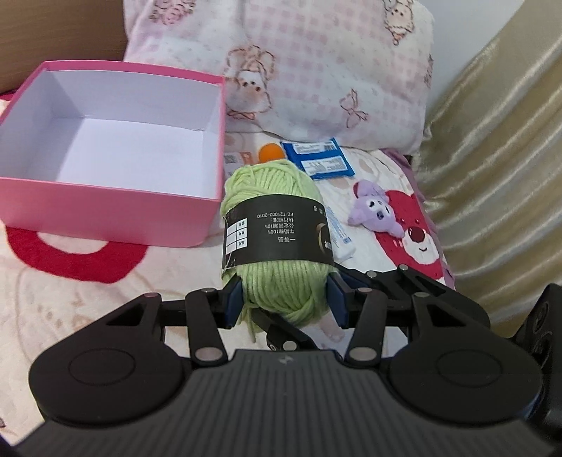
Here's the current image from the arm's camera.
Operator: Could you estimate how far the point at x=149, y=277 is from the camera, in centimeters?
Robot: Roughly 26.7 cm from the viewpoint.
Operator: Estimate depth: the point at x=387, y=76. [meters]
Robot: Looks like 0.482 m.
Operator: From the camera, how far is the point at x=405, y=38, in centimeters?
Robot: It's roughly 44.2 cm from the lens.
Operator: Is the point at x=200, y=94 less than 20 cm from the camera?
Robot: No
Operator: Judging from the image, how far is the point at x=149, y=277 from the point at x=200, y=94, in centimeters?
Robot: Around 27.0 cm.
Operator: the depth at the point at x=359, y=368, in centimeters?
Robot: Its depth is about 5.5 cm.
